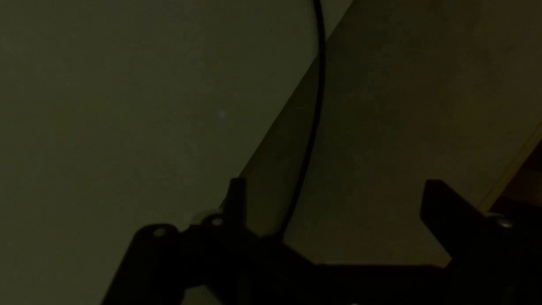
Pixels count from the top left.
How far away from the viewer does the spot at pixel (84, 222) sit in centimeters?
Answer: The spot at pixel (84, 222) sits about 21.0 centimeters away.
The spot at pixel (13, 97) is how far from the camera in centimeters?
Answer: Roughly 19.8 centimeters.
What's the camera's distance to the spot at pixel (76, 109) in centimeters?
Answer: The depth is 20.1 centimeters.
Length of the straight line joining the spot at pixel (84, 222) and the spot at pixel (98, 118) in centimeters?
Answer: Straight line: 6.7 centimeters.
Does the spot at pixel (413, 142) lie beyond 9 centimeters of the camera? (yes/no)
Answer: yes
